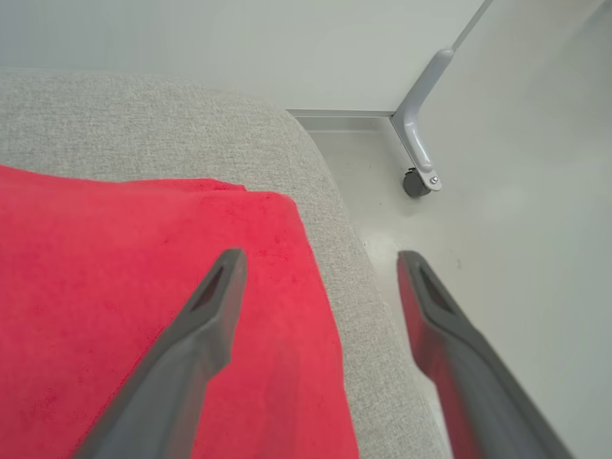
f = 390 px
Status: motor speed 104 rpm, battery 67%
Q: Is the grey fabric-covered table @ column 118, row 105 nearer than 0.6 metres to the camera or not?
A: yes
Q: Distance from camera to the caster @ column 415, row 184: does it exceed 2 metres?
A: no
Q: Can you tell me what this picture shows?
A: Two dark gripper fingers hover over a red cloth on a grey textured surface, with a pale floor and a metal leg on a small wheel beyond it.
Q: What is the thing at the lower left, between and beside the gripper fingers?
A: A red cloth
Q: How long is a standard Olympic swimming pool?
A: 50 metres
Q: distance camera pixel column 427, row 47
A: Pixel column 427, row 47 sits about 0.682 metres away.
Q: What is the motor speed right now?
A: The motor speed is 104 rpm.
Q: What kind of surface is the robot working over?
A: A grey, fabric-like surface
